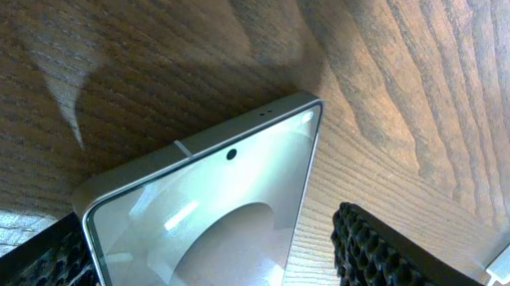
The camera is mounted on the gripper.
Query: Where is the phone relative to my fingertips, in my own frame? Use inches.
Result: left: 0.3 in, up: 0.2 in and back: 0.0 in
